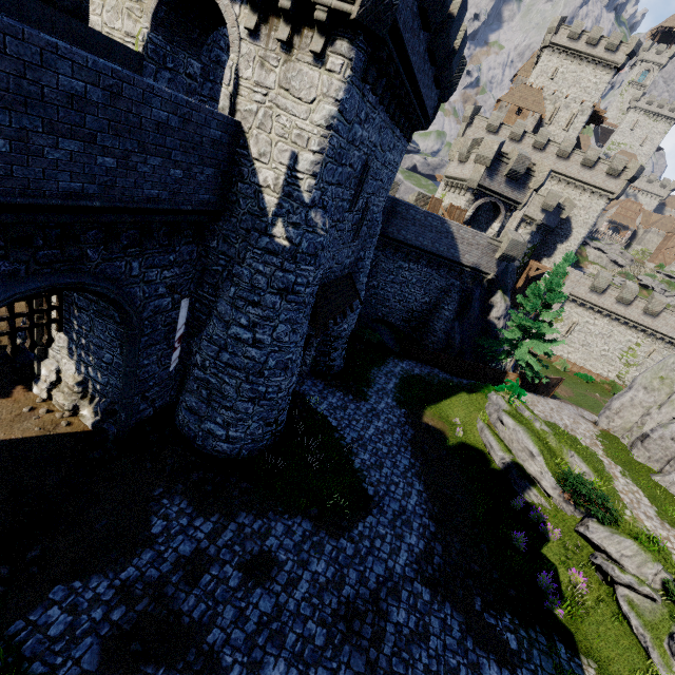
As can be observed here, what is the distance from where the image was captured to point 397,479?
1506cm

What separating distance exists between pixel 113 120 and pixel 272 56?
4830 millimetres

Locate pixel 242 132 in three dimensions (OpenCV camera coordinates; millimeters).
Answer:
(-2813, -6045, 9945)

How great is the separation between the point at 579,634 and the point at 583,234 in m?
45.6

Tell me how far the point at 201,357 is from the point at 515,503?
1534 cm

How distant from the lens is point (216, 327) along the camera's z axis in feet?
38.5

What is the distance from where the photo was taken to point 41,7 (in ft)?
25.2

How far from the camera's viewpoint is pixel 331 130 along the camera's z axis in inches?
364

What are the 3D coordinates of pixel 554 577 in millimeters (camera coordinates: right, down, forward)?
(8499, 9409, 13234)

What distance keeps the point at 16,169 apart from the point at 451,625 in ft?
50.8

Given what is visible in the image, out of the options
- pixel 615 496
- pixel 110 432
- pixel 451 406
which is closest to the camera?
pixel 110 432

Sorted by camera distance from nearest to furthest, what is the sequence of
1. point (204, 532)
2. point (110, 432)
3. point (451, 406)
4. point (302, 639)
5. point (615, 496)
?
point (302, 639) < point (204, 532) < point (110, 432) < point (615, 496) < point (451, 406)

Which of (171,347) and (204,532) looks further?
(171,347)

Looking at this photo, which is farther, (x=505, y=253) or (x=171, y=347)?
(x=505, y=253)

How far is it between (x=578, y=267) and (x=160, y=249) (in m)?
78.3

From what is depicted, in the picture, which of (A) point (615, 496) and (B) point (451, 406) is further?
(B) point (451, 406)

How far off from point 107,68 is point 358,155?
7.39 metres

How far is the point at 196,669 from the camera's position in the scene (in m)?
7.80

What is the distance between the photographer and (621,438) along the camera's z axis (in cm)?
2167

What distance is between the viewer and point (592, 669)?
1073cm

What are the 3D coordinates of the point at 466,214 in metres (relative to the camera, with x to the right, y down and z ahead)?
(11.33, -10.78, 29.61)

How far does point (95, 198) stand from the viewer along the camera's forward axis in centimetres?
706

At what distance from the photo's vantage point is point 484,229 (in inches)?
1261
